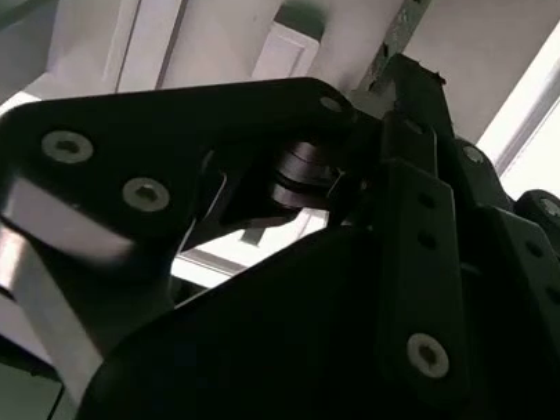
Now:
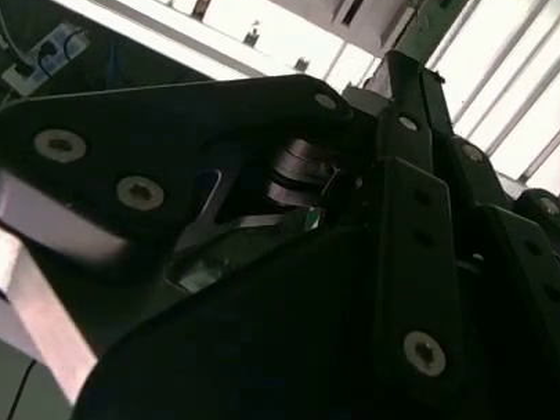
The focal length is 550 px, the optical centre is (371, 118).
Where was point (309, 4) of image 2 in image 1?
hidden
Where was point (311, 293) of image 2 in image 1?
on the gripper
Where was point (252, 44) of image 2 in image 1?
hidden
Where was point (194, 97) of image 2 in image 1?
on the gripper
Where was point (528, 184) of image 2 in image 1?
out of view
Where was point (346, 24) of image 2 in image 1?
hidden
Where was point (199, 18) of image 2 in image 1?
hidden
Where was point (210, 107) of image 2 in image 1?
on the gripper
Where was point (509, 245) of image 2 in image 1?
on the gripper
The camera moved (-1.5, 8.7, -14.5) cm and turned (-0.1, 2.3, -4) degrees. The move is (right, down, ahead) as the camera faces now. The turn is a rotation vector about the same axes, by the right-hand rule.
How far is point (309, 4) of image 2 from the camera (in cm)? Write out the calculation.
In image 1: hidden, so can't triangulate
Depth by eye ≈ 36.4 cm
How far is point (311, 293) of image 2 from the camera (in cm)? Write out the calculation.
In image 1: it moves with the camera, so can't triangulate
Depth by eye ≈ 7.5 cm
